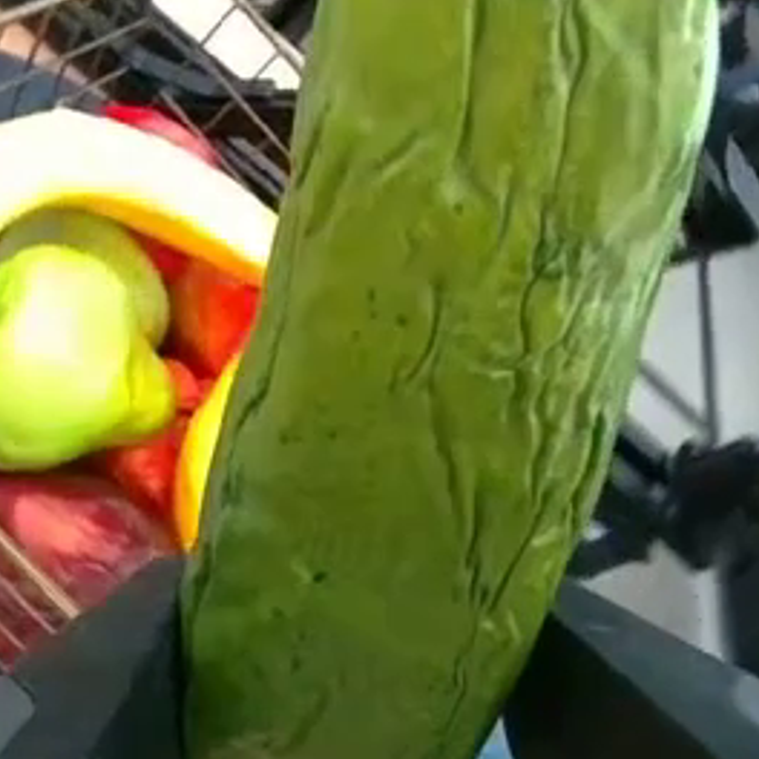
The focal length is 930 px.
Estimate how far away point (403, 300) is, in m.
0.074
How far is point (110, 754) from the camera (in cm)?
6.9
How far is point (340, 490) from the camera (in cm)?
8.1
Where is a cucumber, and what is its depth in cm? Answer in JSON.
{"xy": [461, 349], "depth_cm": 7.5}
